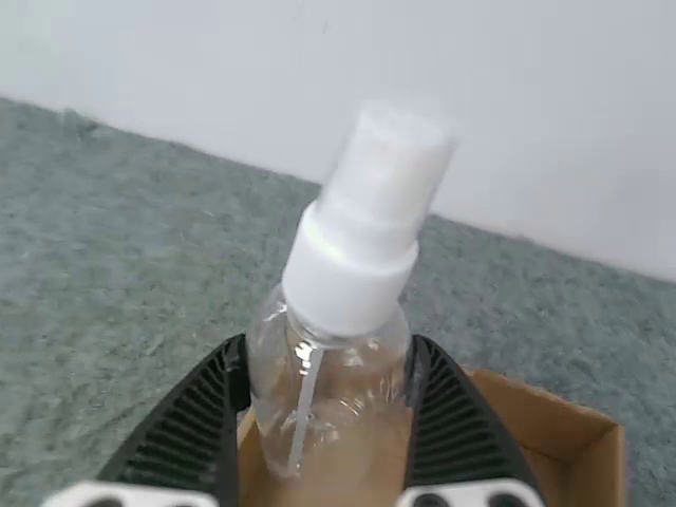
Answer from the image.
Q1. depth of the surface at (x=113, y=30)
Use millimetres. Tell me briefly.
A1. Roughly 519 mm from the viewpoint.

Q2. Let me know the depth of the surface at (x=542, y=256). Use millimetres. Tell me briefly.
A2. Maybe 498 mm.

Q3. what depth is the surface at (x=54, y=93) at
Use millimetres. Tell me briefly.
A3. 600 mm or so.

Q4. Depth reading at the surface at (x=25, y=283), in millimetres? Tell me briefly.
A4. 407 mm or so.

